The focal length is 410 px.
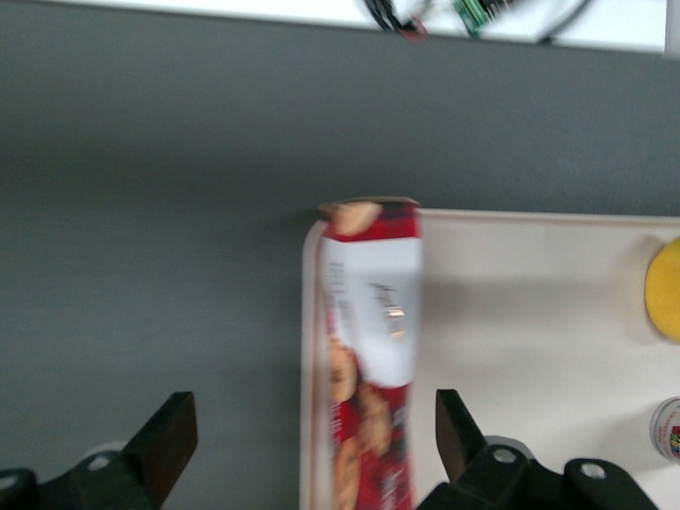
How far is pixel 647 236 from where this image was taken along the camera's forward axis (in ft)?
1.08

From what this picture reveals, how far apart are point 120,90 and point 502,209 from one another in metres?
0.29

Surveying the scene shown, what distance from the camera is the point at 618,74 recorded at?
328 mm

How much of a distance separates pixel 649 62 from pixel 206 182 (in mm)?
362

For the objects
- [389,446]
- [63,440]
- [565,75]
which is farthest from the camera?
[565,75]

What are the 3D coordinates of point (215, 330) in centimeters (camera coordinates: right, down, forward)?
(-9.1, 5.0, 29.2)

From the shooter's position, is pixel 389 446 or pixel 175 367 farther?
pixel 175 367

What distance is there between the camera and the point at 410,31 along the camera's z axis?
0.31 meters

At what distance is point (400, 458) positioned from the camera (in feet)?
0.72

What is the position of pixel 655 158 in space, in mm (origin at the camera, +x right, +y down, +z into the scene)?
(252, -82, 331)

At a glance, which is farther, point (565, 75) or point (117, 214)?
point (565, 75)

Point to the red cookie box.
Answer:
[373, 352]

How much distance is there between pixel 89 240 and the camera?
0.931ft

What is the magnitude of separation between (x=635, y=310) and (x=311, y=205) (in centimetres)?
26.9

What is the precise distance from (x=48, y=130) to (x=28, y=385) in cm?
17.5

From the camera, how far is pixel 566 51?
32.3cm

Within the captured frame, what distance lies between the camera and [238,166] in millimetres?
296

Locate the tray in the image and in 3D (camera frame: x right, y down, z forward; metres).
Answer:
(532,319), at (0.146, 0.045, 0.316)

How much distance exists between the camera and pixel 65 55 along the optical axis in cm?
28.4
